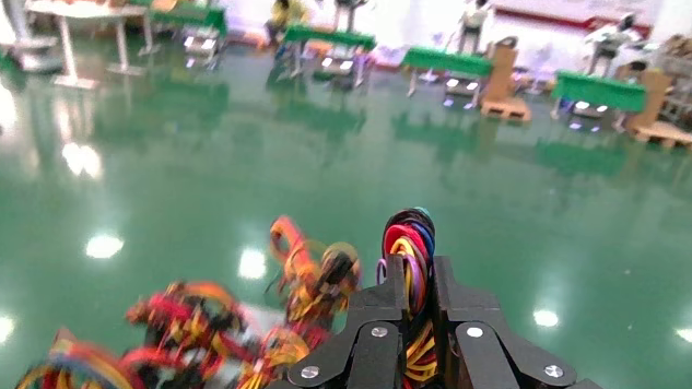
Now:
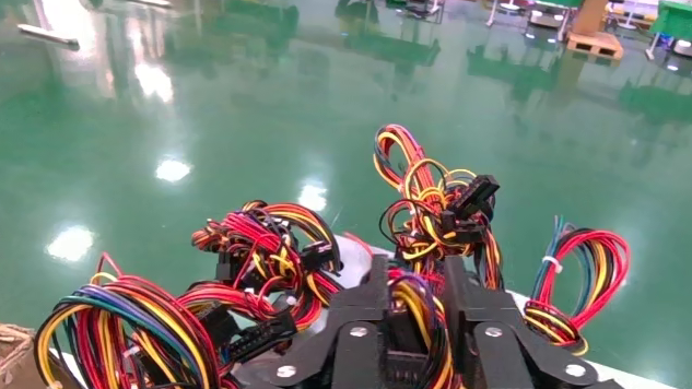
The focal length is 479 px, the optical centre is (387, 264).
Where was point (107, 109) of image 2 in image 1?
[32, 191]
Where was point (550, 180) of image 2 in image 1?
[473, 233]
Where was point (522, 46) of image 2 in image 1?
[441, 112]
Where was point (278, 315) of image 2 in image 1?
[190, 367]
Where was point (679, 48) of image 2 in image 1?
[577, 110]
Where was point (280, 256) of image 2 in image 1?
[192, 325]
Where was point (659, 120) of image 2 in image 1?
[567, 173]
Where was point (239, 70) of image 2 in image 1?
[172, 146]
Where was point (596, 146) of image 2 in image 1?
[513, 200]
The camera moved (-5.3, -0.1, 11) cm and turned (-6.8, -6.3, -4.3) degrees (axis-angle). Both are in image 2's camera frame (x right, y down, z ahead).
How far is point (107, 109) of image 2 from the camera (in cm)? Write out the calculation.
In image 1: (32, 191)
Lens distortion: small
Without the rotation = (32, 191) rotated by (6.8, 6.3, 4.3) degrees = (108, 115)
Shift in y = 115 − 109 = 6 px, too small to triangulate
Depth ≈ 265.2 cm
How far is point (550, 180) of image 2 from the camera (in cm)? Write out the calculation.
In image 1: (473, 233)
Lens distortion: small
Without the rotation = (473, 233) rotated by (6.8, 6.3, 4.3) degrees = (535, 182)
Shift in x = 535 − 550 = -15 px
Pixels from centre = 535 − 387 = 148 px
Depth = (focal length × move right − pixels from centre × move ahead) ÷ shift = (479 × (-5.3) − 148 × 11) ÷ (-15) = (-2538.7 − 1628) ÷ (-15) = -4166.7 ÷ (-15) = 277.8 cm
